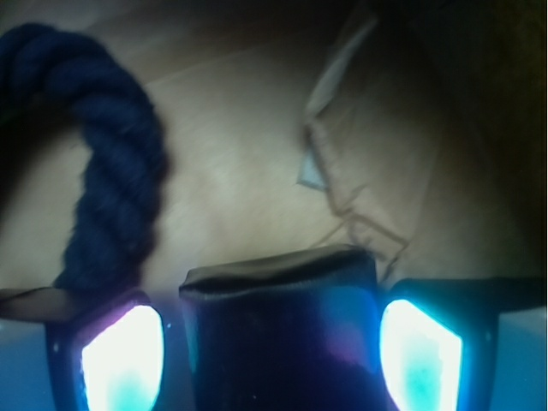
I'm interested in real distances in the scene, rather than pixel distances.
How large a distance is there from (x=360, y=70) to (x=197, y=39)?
0.05m

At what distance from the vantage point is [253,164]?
8.2cm

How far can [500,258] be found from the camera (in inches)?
3.33

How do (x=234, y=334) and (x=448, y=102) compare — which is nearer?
(x=234, y=334)

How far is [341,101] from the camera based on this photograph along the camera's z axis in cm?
8.4

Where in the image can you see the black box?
(282, 329)

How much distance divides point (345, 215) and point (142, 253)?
58mm

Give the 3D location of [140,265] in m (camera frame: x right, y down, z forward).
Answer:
(-0.033, 0.015, 0.076)

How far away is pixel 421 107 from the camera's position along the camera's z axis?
0.283ft

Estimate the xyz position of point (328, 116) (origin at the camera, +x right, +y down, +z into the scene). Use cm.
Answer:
(2.0, -2.8, 8.4)

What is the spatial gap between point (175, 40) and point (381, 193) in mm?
76

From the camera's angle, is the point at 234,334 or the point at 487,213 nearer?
the point at 234,334

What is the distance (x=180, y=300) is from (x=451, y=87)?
0.346 feet

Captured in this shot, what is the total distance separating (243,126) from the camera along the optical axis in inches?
3.23

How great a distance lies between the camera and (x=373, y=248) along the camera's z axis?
8.1cm

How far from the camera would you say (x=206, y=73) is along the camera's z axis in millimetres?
81

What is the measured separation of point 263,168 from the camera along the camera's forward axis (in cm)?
8.2
